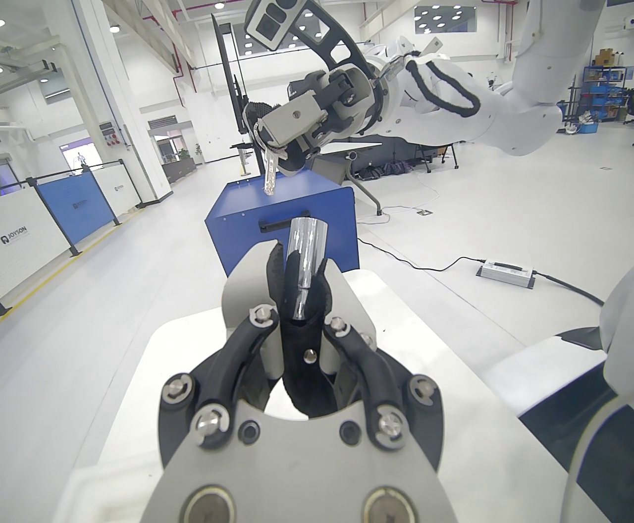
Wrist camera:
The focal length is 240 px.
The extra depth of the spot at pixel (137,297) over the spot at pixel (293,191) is 1.24 m.
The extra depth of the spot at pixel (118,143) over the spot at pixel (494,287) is 3.22 m.
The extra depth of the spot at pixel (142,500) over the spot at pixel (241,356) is 0.18 m.
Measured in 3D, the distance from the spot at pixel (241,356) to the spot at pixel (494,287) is 1.73 m.
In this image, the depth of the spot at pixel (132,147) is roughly 4.75 m.
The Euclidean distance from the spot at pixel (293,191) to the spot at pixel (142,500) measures 0.72 m.
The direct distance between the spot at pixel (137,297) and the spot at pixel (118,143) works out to 4.46 m.
